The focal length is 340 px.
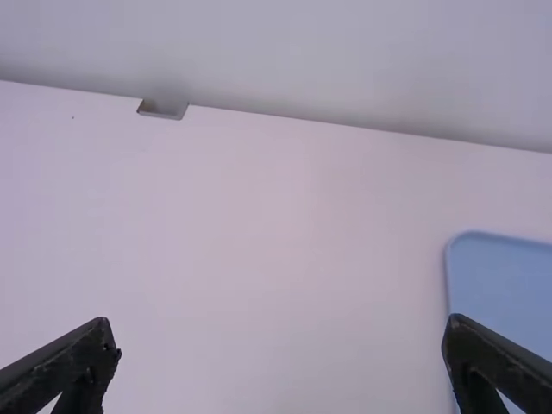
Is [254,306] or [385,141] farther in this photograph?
[385,141]

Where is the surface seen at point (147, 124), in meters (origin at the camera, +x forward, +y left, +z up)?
(0.439, 0.168, 0.113)

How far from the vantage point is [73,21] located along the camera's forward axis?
413mm

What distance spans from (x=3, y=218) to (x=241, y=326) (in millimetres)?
285

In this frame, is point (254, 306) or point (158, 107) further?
point (158, 107)

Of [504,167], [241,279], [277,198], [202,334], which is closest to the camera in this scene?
[202,334]

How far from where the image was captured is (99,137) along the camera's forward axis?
426 mm

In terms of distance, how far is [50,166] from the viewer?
1.314 ft

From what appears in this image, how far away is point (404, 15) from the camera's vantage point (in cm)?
34.5

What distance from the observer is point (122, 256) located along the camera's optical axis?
34.2cm

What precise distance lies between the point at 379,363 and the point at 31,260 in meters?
0.349

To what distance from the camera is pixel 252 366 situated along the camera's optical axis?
290 mm

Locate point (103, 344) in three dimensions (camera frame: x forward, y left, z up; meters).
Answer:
(0.090, 0.047, -0.036)

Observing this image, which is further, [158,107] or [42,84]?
[42,84]

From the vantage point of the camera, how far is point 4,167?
1.304 feet

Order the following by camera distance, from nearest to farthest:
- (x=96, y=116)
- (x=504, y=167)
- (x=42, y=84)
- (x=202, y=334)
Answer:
(x=202, y=334)
(x=504, y=167)
(x=96, y=116)
(x=42, y=84)

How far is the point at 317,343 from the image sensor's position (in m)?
0.301

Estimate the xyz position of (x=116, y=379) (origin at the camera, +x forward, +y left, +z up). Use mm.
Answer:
(283, 135, -142)

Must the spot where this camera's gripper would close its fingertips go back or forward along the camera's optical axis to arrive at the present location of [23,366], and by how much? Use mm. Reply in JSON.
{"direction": "back", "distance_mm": 28}

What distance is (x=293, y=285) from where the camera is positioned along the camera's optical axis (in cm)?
33.0

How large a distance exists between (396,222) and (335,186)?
0.078m

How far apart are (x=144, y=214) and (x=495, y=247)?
375 millimetres

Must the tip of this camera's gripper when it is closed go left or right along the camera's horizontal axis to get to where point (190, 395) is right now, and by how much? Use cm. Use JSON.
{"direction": "left", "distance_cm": 7.3}

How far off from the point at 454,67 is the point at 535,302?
0.860 ft

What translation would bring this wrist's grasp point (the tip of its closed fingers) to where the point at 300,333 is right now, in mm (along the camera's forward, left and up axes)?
(211, -21, -76)

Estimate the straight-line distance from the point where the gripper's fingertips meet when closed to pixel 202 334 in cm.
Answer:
23.3

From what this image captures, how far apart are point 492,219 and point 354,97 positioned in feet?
0.716
